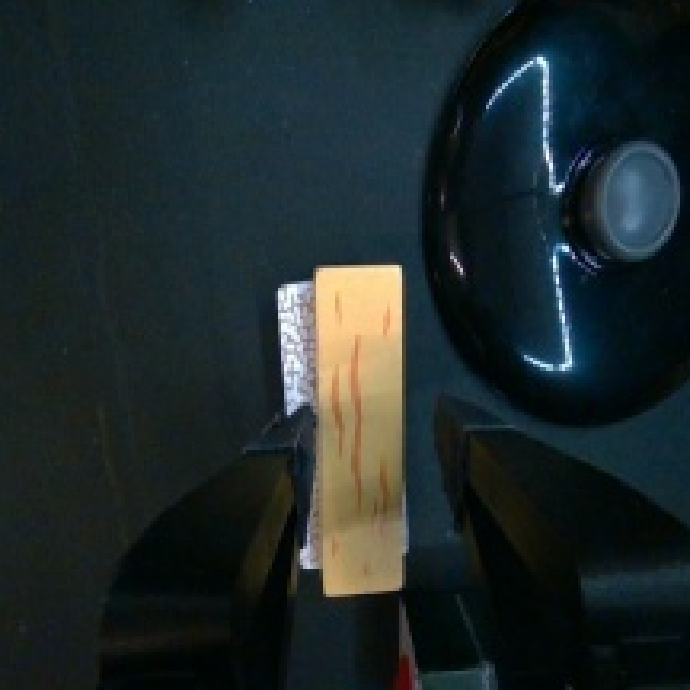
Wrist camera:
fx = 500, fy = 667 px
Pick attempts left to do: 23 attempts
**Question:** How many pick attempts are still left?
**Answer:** There are 23 attempts left.

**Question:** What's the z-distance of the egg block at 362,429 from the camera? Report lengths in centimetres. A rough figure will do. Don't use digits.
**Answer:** Fifteen centimetres.

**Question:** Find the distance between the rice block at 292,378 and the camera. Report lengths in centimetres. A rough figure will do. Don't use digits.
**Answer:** Sixteen centimetres.

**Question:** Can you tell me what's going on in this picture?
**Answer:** A gripper's dark fingers are on either side of a streaked yellow block resting on a white patterned piece, with a glossy black lid nearby on a dark surface.

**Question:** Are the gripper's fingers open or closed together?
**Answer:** The fingers are open, with a gap between them.

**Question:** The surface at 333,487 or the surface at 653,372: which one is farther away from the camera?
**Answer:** The surface at 653,372.

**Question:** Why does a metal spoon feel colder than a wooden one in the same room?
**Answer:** Metal conducts heat away from your hand faster than wood does.

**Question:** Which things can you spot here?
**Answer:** I can see a yellow block with reddish streaks, a white patterned piece under it, a shiny black lid with a grey knob, part of a dark green and red object, and two dark gripper fingers.

